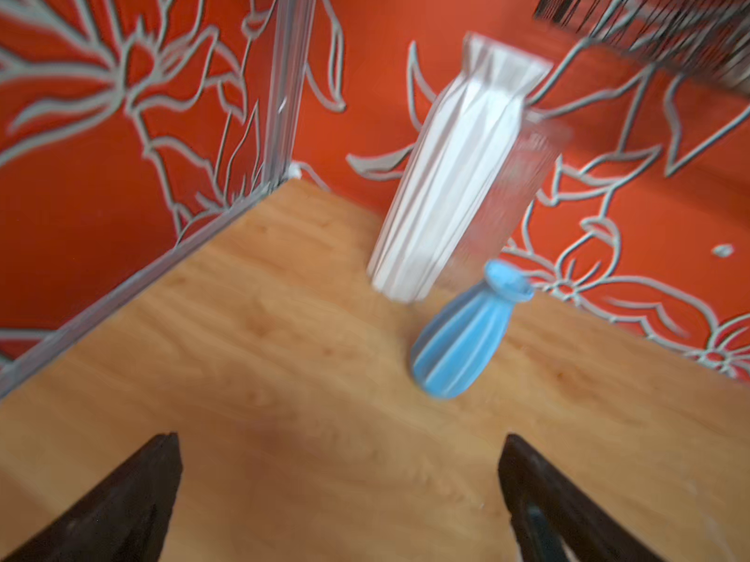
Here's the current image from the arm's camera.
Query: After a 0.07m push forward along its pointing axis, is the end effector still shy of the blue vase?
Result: yes
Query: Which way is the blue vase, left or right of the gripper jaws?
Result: The blue vase is positioned to the gripper's right.
